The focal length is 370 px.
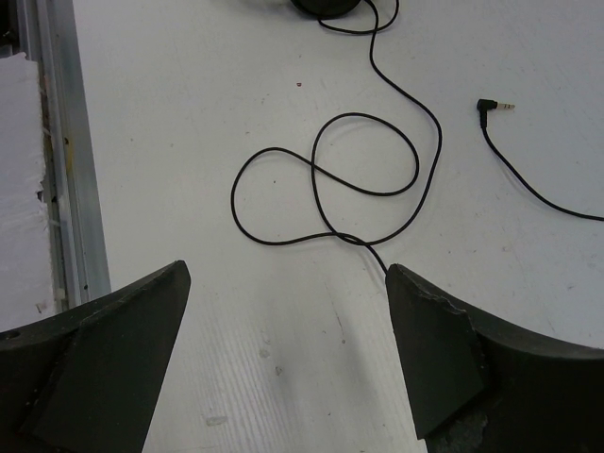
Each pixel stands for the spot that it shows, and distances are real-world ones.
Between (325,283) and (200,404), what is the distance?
0.384 feet

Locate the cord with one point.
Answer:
(313, 169)

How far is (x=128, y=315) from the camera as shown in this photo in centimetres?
9.8

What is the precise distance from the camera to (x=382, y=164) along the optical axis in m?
0.291

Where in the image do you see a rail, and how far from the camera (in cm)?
(60, 188), 31.4 cm

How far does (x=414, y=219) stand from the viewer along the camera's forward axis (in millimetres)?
274

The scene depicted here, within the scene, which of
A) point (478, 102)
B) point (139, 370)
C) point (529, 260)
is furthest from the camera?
point (478, 102)

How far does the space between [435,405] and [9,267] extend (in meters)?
0.329

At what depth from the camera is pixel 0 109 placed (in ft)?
1.125

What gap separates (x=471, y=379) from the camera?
0.263 feet

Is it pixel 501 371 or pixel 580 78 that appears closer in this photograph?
pixel 501 371

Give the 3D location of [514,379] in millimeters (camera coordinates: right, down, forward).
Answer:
(38, 26, 65)

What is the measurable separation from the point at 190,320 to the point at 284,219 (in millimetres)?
101

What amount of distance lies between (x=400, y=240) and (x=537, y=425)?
212 millimetres

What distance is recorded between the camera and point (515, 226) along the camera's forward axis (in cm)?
26.6

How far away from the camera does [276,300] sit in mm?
264

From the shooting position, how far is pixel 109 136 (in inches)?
12.73

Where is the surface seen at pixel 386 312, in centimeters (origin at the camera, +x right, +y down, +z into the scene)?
(5.8, 5.6, 25.5)
